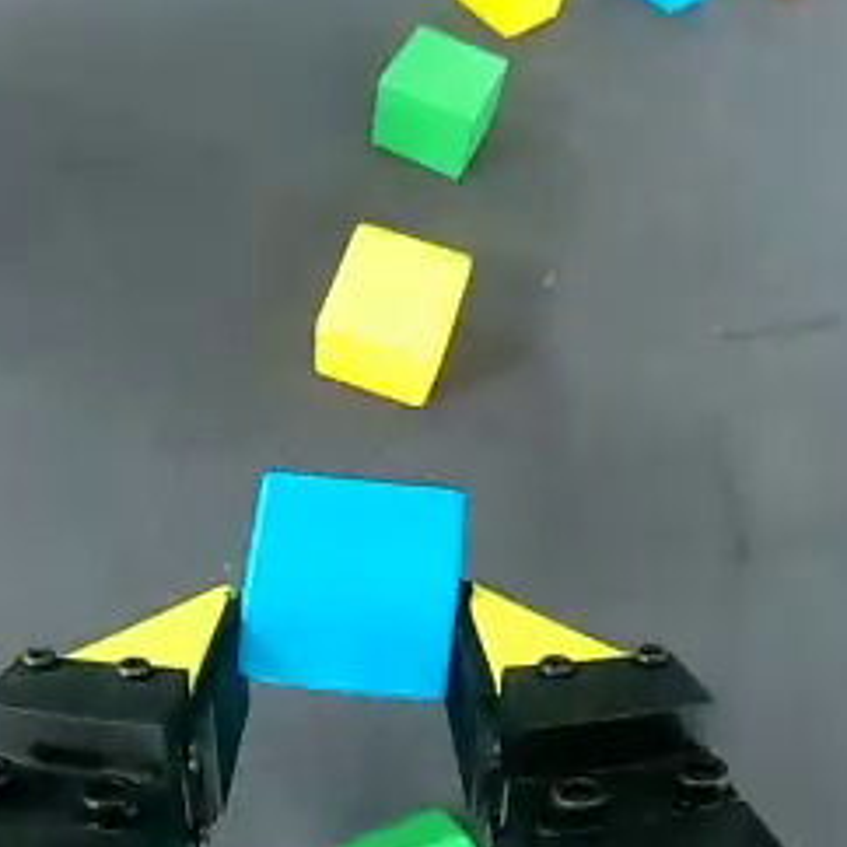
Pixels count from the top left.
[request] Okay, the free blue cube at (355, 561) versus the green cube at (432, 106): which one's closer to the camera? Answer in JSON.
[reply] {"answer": "free blue cube"}
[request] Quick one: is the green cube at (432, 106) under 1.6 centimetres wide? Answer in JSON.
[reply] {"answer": false}
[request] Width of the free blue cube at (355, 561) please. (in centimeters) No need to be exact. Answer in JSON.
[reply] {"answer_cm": 3}
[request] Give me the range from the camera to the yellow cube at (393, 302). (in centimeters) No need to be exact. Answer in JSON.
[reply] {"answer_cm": 17}
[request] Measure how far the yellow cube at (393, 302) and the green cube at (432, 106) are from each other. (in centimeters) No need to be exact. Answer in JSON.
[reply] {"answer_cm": 7}
